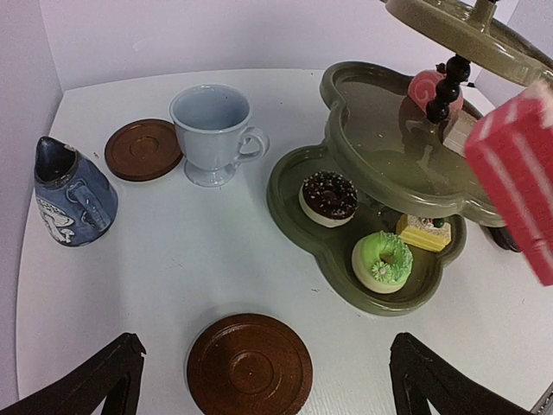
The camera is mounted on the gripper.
1. Which direction, right or left from the camera's perspective, does the pink roll travel if someone pushes it directly toward the chocolate doughnut near (328, 197)?
left
2. Suppose a depth-based mist overlay is applied to the picture. Which of the pink striped cake near (518, 173) or the green doughnut near (384, 258) would be hidden more by the mist?
the green doughnut
3. Which way, left or right in the image, would the chocolate doughnut near (328, 197) be shoved if the pink roll were pushed straight into it?
left
4. Would a student be correct in claiming the camera is closer to the pink striped cake near (518, 173) than to the yellow cake near (423, 232)?
yes
5. Looking through the wrist camera, on which side of the gripper would you find the yellow cake near (423, 232): right or left?
right
6. Should an alarm that triggers when the green doughnut near (384, 258) is right of the gripper in the camera view stay silent?
no
